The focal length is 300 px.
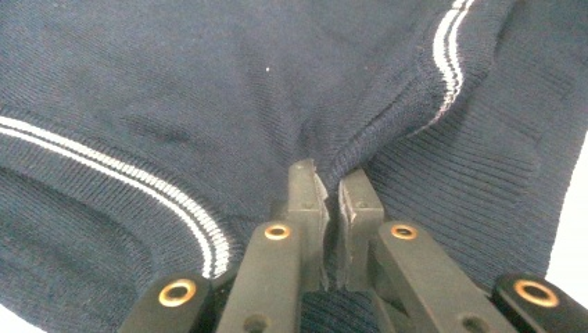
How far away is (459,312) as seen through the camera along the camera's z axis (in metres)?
0.049

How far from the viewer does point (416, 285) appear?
56 millimetres

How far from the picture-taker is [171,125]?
0.146 m

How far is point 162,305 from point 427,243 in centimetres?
5.6

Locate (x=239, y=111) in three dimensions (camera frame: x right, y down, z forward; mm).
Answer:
(-30, -30, 163)

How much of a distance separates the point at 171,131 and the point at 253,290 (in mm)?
111

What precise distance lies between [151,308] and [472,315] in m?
0.055

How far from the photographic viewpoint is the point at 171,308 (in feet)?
0.175

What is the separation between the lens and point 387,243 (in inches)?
2.66

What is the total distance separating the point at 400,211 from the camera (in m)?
0.128

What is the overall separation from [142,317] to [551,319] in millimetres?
70

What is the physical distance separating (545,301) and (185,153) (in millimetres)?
131

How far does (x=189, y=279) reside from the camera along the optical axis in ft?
0.197

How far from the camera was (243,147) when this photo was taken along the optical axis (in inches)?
5.85

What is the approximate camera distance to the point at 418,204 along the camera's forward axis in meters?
0.130

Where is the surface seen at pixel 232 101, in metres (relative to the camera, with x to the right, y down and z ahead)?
(-0.034, -0.036, 0.166)

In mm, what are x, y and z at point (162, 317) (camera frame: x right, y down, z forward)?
(-23, 26, 52)
